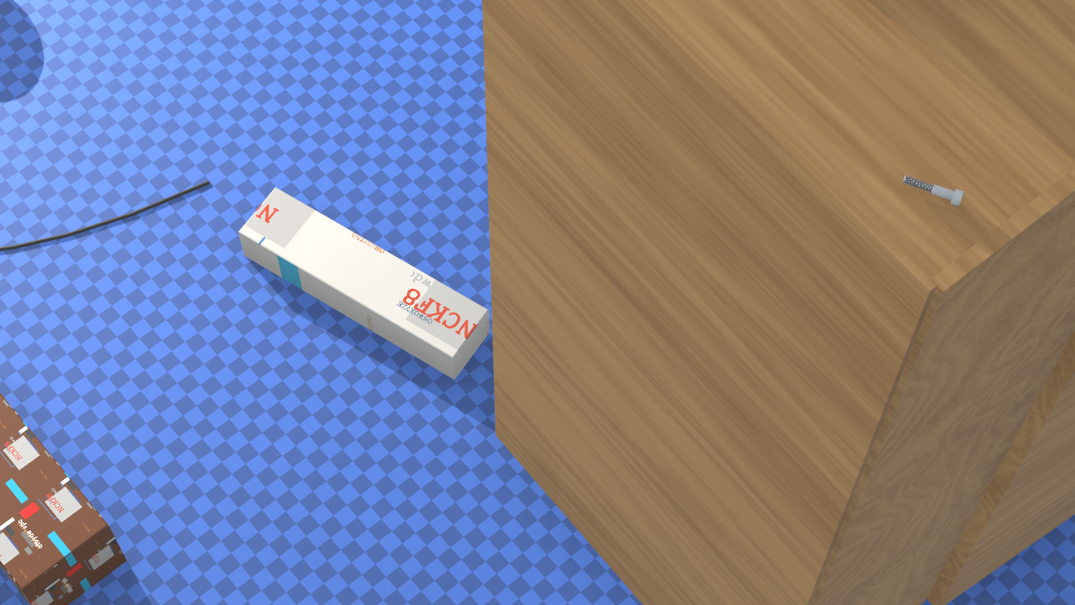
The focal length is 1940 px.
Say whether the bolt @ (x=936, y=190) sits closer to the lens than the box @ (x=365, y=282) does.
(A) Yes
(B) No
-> (A)
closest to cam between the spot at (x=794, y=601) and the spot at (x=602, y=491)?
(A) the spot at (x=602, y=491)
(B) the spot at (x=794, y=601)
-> (B)
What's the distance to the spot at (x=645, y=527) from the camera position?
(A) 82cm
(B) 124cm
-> (B)
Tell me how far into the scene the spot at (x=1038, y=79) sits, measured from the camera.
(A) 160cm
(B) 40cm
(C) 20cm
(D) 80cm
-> (D)
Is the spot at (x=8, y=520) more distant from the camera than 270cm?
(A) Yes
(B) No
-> (B)
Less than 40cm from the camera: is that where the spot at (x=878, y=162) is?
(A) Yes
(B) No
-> (B)
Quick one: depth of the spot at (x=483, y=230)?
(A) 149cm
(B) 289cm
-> (A)
